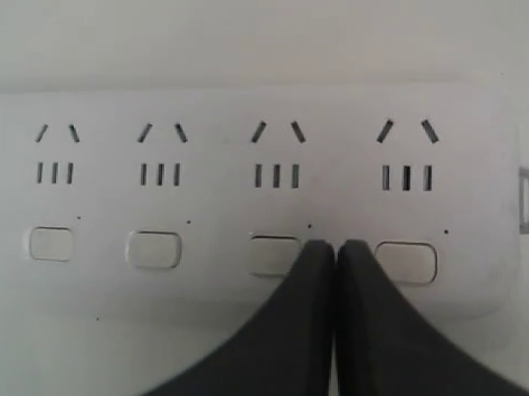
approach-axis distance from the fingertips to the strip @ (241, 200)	2 inches.
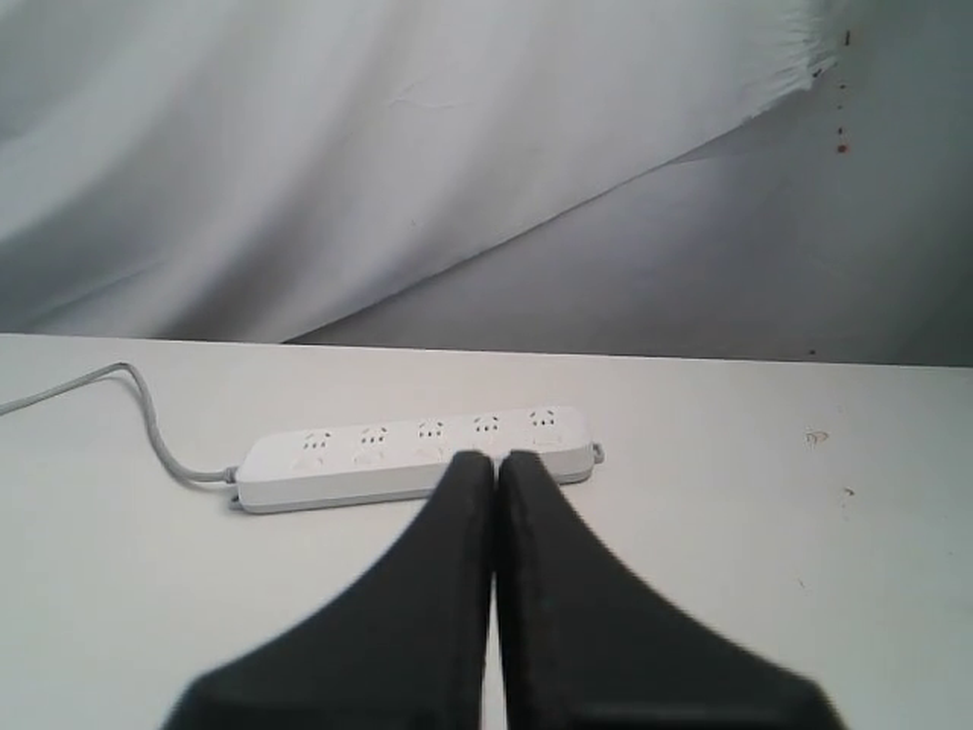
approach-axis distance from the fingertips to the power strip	14 inches.
